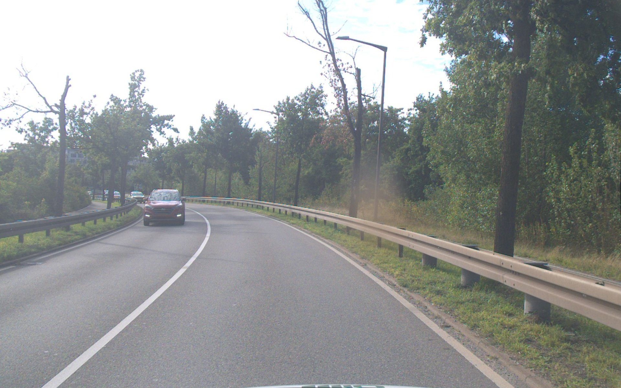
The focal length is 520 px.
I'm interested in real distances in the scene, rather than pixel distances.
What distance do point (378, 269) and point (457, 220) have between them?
11.2 metres

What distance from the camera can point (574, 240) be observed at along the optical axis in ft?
55.1

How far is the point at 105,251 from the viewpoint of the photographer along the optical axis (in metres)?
14.4

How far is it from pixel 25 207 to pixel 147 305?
24.5m

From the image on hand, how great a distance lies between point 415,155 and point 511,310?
38809 millimetres

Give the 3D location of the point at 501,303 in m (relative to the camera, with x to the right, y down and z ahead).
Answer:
(2.37, 1.37, 6.68)

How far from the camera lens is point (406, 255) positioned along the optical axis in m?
12.3

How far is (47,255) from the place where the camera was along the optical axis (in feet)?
43.5

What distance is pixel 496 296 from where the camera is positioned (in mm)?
6853

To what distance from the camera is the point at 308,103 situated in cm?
3223

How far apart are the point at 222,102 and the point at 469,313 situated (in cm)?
5134

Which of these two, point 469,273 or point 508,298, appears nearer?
point 508,298

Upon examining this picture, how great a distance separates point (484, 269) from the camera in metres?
6.63

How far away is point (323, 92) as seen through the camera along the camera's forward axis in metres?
32.3

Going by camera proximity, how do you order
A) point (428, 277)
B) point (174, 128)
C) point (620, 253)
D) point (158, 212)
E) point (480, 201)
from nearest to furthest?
point (428, 277) < point (620, 253) < point (480, 201) < point (158, 212) < point (174, 128)

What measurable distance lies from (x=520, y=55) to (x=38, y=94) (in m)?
17.0

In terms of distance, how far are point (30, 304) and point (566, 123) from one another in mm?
17288

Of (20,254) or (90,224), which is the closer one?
(20,254)

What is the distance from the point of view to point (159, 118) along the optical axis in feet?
131

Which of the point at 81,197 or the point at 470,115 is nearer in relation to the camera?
the point at 470,115

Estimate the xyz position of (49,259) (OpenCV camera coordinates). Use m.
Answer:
(-6.41, 1.57, 12.56)

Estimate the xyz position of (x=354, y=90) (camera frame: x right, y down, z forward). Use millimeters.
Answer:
(1463, -3544, 19337)

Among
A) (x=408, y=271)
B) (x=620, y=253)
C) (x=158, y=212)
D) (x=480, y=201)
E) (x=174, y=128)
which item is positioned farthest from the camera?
(x=174, y=128)
